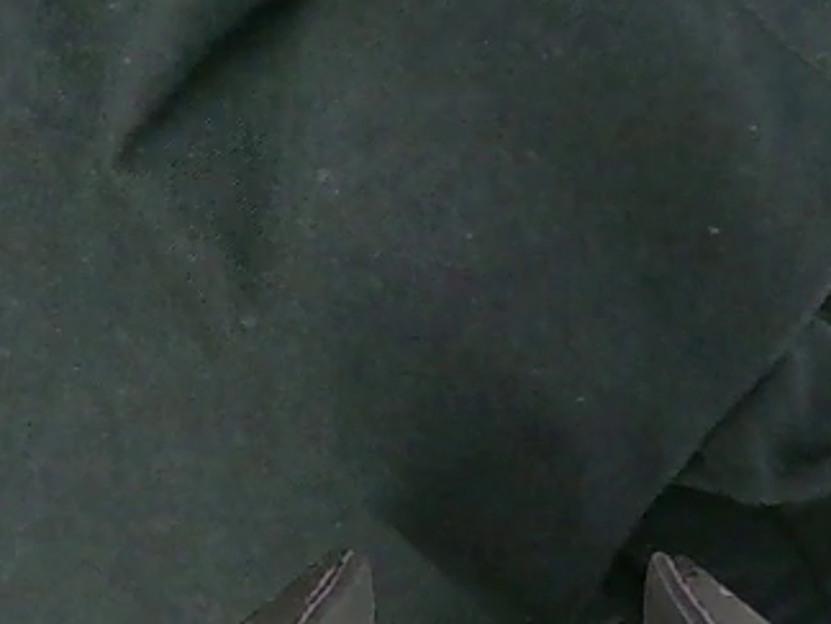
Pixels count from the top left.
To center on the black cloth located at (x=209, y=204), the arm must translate left.
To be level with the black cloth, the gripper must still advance 4.2cm.
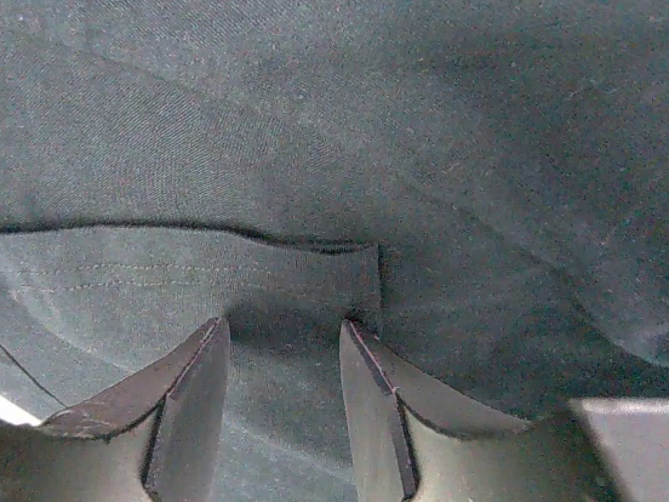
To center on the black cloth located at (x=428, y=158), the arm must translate right.
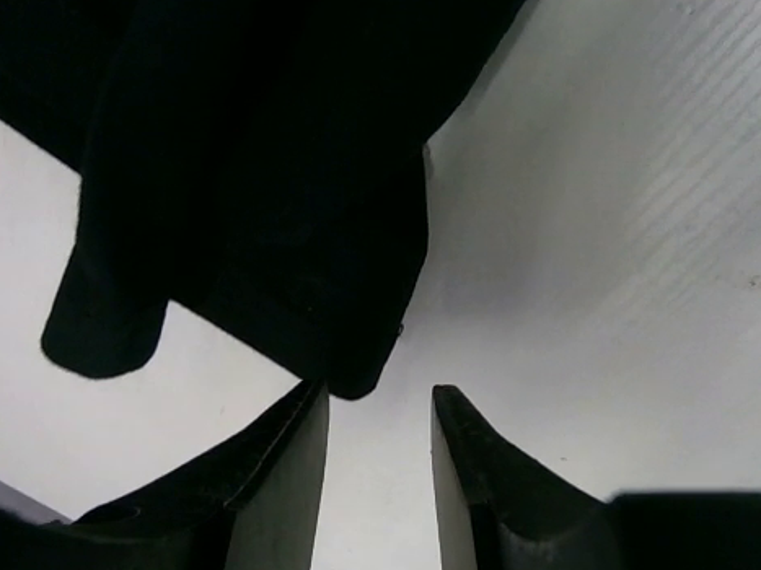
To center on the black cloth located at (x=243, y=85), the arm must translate left.
